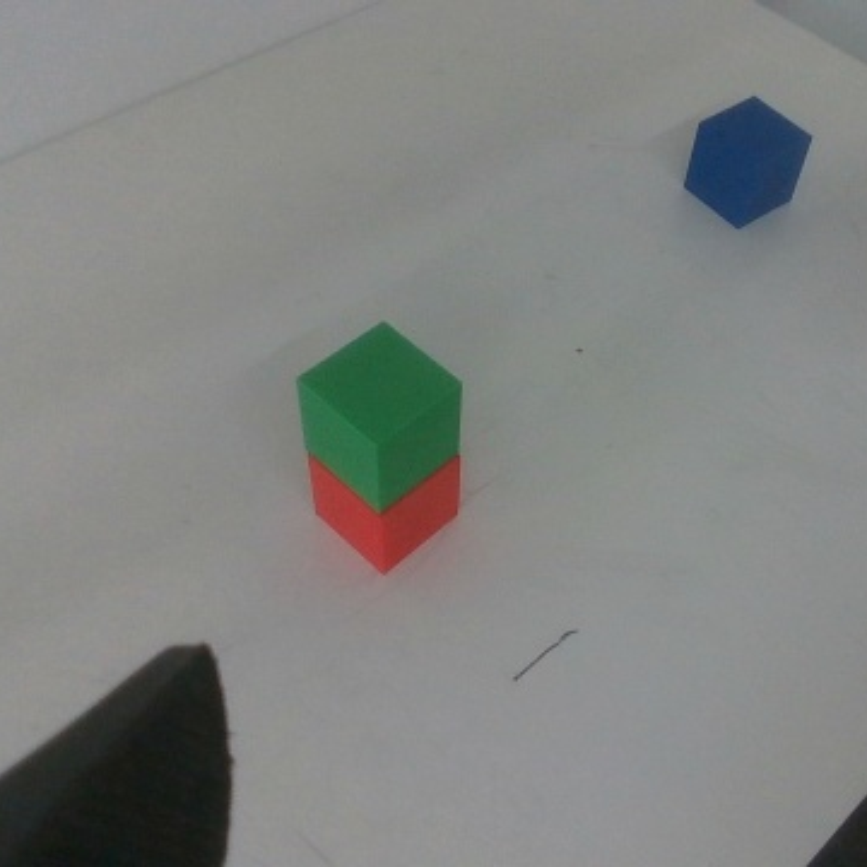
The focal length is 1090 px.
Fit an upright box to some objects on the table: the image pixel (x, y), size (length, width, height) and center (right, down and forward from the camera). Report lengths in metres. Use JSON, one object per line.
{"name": "red cube", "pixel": [384, 538], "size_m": [0.068, 0.033, 0.048], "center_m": [-0.021, 0.041, 0.524]}

